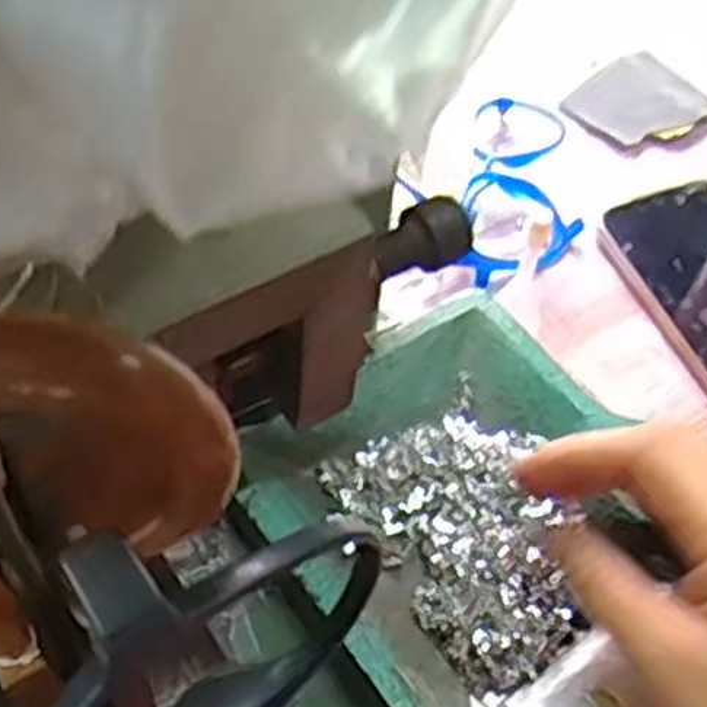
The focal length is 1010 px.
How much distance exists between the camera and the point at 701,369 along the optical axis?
1.712 ft

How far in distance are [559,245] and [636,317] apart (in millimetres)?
60

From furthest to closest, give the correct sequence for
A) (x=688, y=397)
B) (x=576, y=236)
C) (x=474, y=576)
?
1. (x=576, y=236)
2. (x=688, y=397)
3. (x=474, y=576)

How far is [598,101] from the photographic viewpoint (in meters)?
0.645

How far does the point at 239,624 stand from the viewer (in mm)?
378

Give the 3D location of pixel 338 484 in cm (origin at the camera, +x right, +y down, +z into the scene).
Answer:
(-0.6, 5.3, 40.7)

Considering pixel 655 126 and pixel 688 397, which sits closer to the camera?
pixel 688 397

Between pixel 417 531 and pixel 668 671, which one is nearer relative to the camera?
pixel 668 671

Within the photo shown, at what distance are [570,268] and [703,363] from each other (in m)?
0.088

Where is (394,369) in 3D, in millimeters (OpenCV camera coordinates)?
(17, 8, 437)

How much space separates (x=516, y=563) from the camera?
0.388 meters

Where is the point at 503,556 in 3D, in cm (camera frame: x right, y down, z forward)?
(5.8, 7.8, 38.9)

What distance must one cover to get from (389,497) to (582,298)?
0.205m

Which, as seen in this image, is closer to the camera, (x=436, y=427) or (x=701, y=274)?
(x=436, y=427)

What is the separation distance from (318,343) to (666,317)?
0.414 metres

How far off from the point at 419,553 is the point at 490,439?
5.9cm

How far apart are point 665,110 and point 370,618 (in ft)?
1.333

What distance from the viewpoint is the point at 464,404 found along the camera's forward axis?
1.436ft

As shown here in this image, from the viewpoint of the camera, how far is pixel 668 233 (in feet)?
1.852

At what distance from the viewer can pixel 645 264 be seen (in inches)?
22.02

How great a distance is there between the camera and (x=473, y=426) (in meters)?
0.425

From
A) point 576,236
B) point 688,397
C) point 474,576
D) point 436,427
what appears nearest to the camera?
point 474,576

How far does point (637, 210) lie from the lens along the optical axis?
0.577 m
